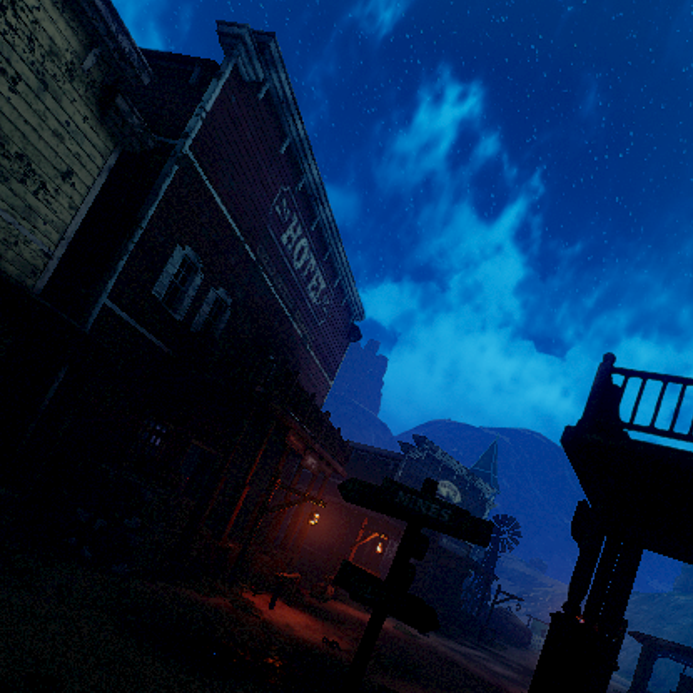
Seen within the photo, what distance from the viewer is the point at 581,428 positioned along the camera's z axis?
21.9 feet

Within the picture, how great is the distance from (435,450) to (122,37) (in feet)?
79.3

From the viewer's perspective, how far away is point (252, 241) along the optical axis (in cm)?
1666

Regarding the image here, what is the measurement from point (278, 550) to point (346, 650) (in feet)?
23.4

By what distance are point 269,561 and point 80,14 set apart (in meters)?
13.7

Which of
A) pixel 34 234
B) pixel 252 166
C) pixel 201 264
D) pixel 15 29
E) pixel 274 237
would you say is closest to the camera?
pixel 15 29

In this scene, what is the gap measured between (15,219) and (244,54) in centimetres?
717

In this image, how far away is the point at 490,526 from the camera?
5538mm

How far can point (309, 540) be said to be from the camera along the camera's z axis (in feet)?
96.3

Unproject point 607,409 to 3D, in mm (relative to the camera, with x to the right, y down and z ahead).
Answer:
(3613, 917, 7412)

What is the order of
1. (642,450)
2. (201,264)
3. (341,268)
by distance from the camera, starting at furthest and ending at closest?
1. (341,268)
2. (201,264)
3. (642,450)

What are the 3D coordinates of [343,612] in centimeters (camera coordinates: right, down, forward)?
(-14, 928, 1752)

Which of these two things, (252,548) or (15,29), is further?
(252,548)

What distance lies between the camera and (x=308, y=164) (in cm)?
1806

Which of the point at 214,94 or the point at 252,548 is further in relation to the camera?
the point at 252,548

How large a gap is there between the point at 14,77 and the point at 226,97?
227 inches

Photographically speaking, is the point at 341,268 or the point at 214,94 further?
the point at 341,268

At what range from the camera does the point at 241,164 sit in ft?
49.5

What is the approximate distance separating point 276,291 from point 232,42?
7.45 m

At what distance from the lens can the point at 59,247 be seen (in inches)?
402

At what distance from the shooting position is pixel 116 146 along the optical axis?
1092 cm

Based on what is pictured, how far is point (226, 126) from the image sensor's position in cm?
1412

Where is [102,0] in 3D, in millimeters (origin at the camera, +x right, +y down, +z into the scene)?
(-4012, -5562, 9616)
